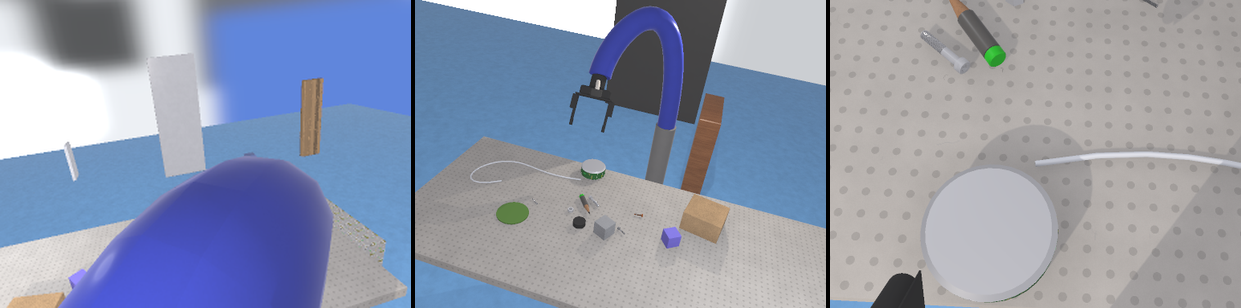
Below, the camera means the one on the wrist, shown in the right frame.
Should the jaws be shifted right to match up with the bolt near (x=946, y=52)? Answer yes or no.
No.
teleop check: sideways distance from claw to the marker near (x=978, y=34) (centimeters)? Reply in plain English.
Seen from the wrist camera, the marker near (x=978, y=34) is offset from the fingertips by 6.7 cm left.
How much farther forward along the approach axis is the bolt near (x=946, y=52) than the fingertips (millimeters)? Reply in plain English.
Depth-wise, along the approach, the bolt near (x=946, y=52) lies in front of the fingers by 220 mm.
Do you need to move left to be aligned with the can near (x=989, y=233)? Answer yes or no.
Yes.
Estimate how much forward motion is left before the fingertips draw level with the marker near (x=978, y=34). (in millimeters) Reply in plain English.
Along the gripper's pointing direction, the marker near (x=978, y=34) lies ahead of the fingertips by 223 mm.
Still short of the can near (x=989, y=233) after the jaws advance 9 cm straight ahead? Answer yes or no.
Yes.
